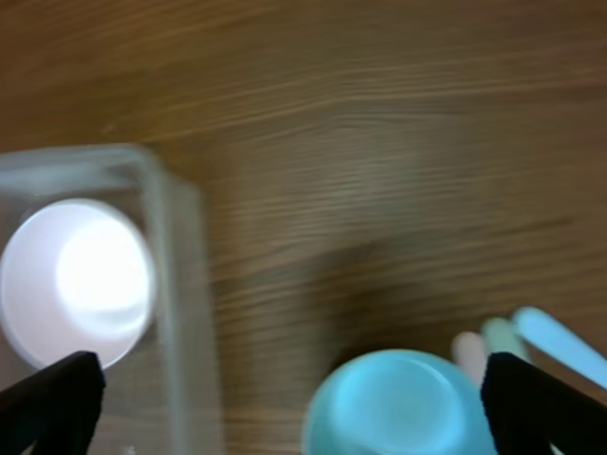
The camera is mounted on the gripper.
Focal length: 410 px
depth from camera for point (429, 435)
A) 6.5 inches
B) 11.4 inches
B
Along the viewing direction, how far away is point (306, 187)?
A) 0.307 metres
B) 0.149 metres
A
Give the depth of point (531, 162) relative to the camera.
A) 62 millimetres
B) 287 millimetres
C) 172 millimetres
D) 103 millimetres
B
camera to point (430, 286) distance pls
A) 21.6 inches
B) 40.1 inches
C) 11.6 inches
C
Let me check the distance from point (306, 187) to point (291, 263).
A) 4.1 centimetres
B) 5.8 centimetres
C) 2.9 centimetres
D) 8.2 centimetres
B
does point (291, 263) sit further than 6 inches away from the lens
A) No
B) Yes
B
